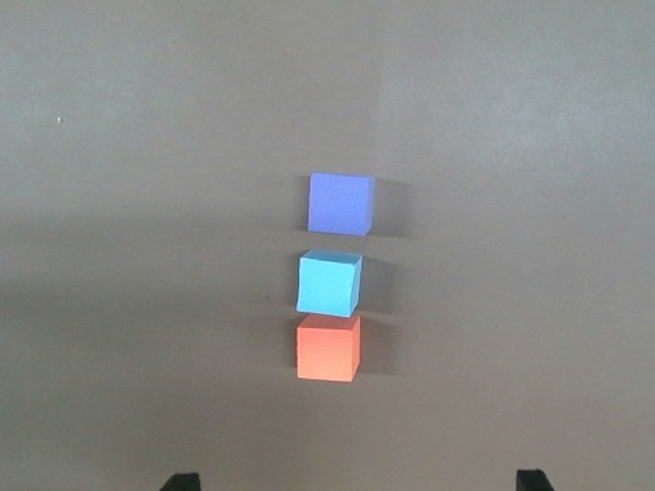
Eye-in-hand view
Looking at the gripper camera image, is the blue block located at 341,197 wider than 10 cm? no
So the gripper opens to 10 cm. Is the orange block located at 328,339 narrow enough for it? yes
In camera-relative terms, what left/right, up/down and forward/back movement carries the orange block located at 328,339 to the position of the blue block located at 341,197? right by 1.8 cm; up by 14.9 cm; back by 4.2 cm
